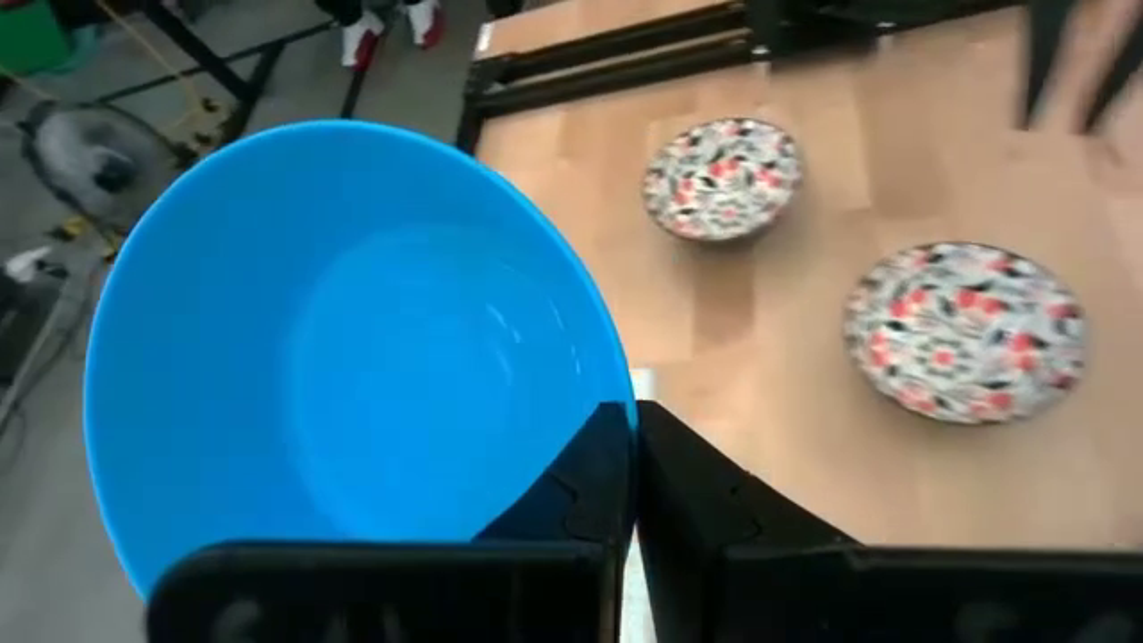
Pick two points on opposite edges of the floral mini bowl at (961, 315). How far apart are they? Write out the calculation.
True size ~ 11.4 cm
Opposite edges: (965, 243), (965, 422)
Size in the image = 422 - 243 = 179 px
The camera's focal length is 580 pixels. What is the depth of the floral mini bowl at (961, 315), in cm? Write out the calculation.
Distance from the camera = focal length * true size / size in the image = 580 * 11.4 / 179 = 36.9 cm
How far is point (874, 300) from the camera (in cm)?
38.1
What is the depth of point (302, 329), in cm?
14.9
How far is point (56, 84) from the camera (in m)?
3.133
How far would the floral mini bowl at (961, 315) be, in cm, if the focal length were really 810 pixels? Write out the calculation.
Distance from the camera = focal length * true size / size in the image = 810 * 11.4 / 179 = 51.6 cm
